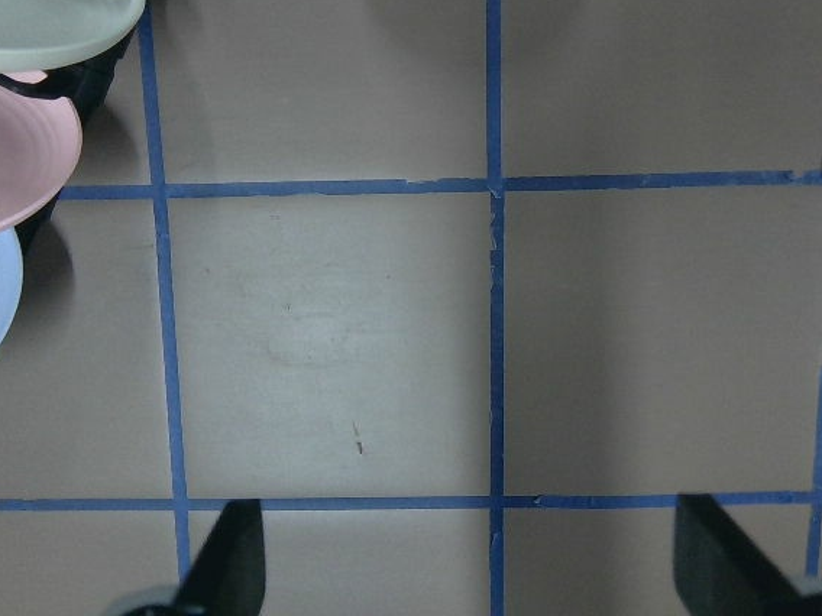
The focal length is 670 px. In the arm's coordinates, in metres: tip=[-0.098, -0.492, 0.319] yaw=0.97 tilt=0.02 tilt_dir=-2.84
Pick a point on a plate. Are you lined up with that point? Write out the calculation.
Plate: at (36, 0)
Where the gripper would land: (438, 303)
Error right in the image ≈ -0.240 m
Error up in the image ≈ 0.200 m
Image right, in the arm's axes = (cos(yaw), sin(yaw)) = (cos(0.97), sin(0.97)) = (0.565, 0.825)
Image up, in the arm's axes = (-sin(yaw), cos(yaw)) = (-0.825, 0.565)
Move = error right · image right + error up · image up = -0.240 · (0.565, 0.825) + 0.200 · (-0.825, 0.565) = (-0.301, -0.085) m
Goal = tip + move = (-0.098, -0.492) + (-0.301, -0.085) = (-0.399, -0.577) m
Distance to move = √((-0.301)² + (-0.085)²) = 0.313 m
Lined up (within 0.02 m)? 0.313 ≥ 0.02, so no
